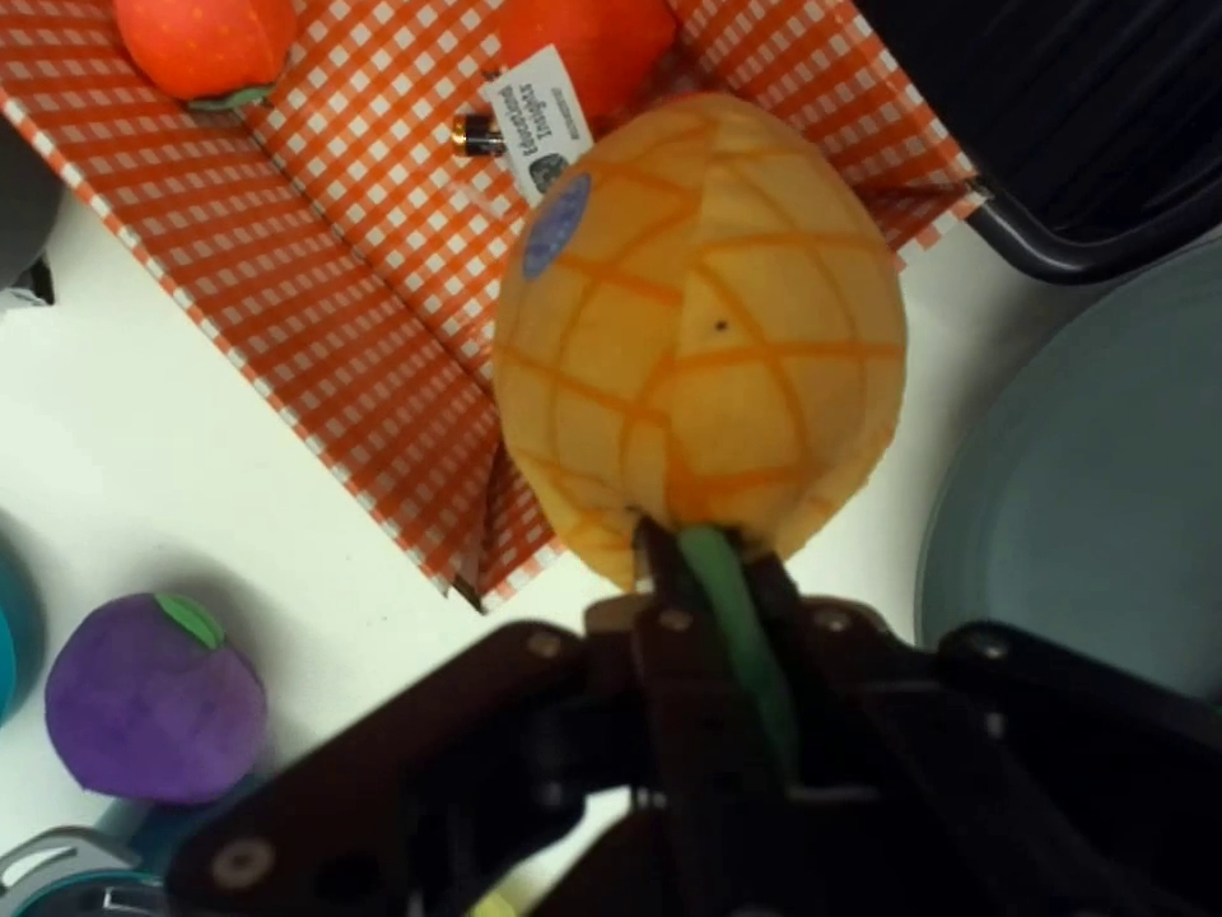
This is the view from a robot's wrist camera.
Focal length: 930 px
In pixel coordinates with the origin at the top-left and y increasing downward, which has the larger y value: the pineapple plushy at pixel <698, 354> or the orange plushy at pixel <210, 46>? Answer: the pineapple plushy
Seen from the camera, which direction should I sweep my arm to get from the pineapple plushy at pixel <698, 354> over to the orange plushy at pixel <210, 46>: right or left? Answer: left
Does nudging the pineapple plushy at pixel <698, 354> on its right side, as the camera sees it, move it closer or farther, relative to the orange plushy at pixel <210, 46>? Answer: closer
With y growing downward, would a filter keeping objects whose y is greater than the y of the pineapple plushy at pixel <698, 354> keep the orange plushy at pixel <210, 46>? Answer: no
